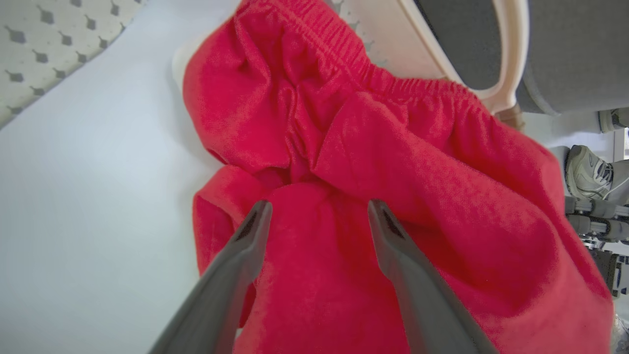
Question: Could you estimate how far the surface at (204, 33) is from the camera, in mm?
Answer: 134 mm

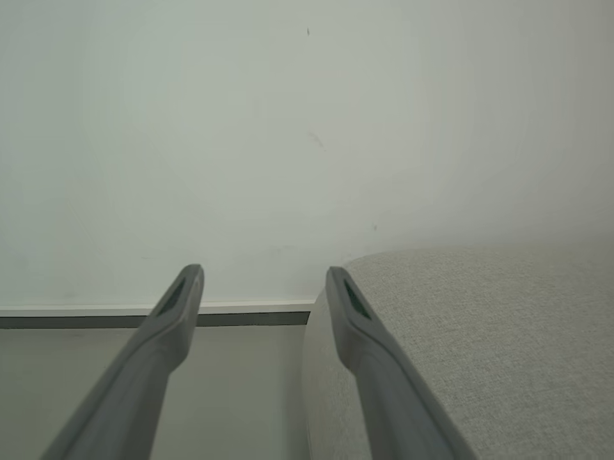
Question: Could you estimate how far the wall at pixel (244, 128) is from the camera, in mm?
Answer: 542 mm

